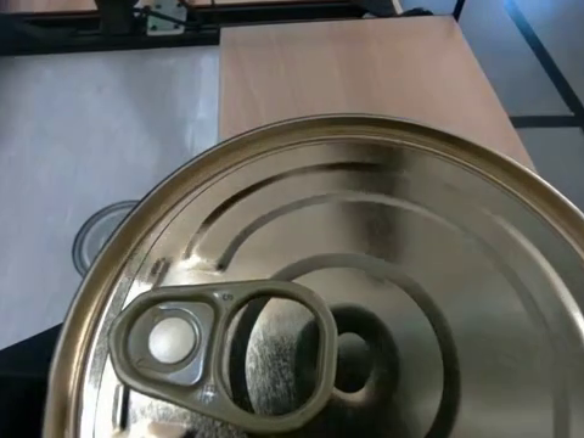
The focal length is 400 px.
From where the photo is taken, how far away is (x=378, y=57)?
306mm

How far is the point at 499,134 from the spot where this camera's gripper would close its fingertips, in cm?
20.8

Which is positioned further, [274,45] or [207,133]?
[207,133]

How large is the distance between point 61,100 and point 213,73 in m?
0.194

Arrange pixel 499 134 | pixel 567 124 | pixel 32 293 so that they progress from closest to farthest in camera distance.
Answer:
pixel 499 134 → pixel 32 293 → pixel 567 124

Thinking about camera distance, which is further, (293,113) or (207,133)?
(207,133)

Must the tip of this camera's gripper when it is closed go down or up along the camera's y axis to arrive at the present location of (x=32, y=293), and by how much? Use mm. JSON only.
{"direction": "down", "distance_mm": 50}

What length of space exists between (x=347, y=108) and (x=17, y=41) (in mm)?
529

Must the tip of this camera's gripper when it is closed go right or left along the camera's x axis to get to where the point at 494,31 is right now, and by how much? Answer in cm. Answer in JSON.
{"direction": "right", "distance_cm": 100.9}

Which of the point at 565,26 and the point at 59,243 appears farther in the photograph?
the point at 565,26

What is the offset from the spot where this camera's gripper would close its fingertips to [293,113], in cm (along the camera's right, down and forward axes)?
(-1.3, -9.1, 16.5)

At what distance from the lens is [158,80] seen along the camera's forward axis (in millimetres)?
527

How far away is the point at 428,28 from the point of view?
1.070ft

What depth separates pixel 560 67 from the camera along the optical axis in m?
1.773

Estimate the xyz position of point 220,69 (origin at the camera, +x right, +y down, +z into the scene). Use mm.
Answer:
(-54, -114, 304)

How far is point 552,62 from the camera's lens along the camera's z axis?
1799 mm

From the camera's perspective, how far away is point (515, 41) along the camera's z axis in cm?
189.9

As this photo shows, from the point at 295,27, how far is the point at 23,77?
41.8 centimetres

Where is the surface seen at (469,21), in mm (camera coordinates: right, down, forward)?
(917, -1023, 2004)

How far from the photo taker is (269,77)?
0.296 meters

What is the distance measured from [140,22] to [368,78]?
1.368 feet

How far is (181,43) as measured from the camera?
0.562m

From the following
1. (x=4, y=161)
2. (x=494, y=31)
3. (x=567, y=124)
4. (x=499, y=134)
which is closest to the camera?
(x=499, y=134)

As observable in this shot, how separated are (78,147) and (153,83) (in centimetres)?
13.1

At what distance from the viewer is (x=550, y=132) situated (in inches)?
61.21

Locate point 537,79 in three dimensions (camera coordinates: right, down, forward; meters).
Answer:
(1.109, -0.630, 1.737)

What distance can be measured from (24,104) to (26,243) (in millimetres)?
216
